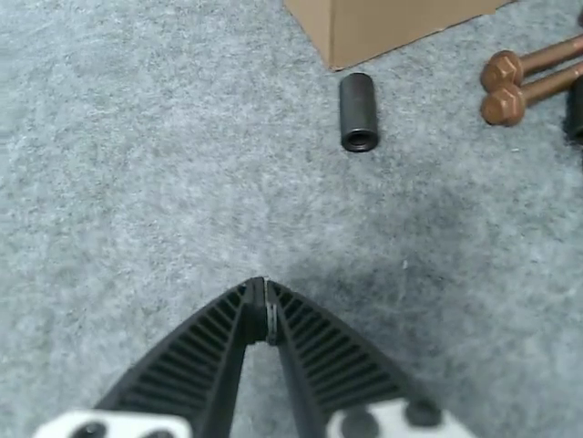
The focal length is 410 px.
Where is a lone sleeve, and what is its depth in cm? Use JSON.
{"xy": [356, 111], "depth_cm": 19.1}
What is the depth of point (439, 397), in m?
0.15
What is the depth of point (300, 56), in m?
0.23
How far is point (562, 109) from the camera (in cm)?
20.1
